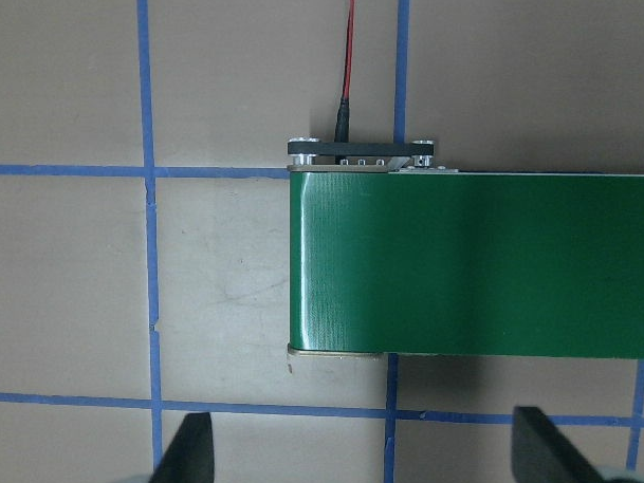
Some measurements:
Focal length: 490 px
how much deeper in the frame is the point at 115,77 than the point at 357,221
6.8 centimeters.

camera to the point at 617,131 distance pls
Around 44.7 centimeters.

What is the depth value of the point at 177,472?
Roughly 11.2 centimeters from the viewpoint.

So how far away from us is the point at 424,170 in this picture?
38.9 centimeters.

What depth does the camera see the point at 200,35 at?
It's about 45.4 centimeters away.

